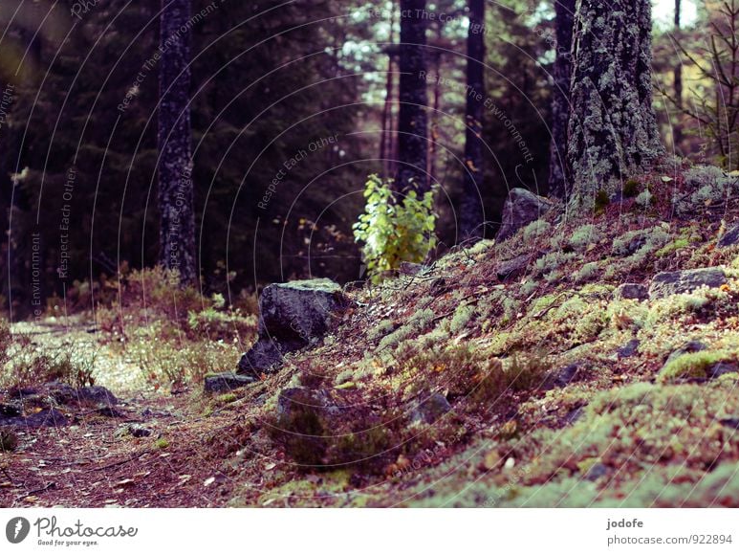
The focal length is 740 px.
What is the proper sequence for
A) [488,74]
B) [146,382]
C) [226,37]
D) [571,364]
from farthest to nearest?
[488,74] > [226,37] > [146,382] > [571,364]

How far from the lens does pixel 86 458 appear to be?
21.3 feet

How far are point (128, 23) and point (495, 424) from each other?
18216mm

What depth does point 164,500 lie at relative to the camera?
207 inches

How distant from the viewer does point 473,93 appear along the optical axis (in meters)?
21.0

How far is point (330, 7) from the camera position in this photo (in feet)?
73.3

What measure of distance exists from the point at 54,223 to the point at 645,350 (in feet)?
61.5

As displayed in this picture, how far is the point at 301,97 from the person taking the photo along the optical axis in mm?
19780

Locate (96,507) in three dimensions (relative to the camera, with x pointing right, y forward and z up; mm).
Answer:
(-1952, 5292, -1641)

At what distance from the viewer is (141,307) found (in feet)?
46.2

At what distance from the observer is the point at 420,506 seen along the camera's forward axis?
4391 mm

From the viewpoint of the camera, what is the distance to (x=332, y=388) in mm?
6234

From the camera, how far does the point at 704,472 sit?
13.0 feet

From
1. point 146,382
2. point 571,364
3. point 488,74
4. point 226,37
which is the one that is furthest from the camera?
point 488,74

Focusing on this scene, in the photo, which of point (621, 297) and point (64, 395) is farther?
point (64, 395)

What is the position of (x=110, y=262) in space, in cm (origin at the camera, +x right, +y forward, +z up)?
(-660, 1887, 38)

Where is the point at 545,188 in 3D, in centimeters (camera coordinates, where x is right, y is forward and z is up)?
(461, 1946, 235)

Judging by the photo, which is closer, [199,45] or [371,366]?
[371,366]

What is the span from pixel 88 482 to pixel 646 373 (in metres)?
4.29

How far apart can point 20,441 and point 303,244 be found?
14137 millimetres

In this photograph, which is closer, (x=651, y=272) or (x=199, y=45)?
(x=651, y=272)

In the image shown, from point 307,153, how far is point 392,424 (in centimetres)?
1570

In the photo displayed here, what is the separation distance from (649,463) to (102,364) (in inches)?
376
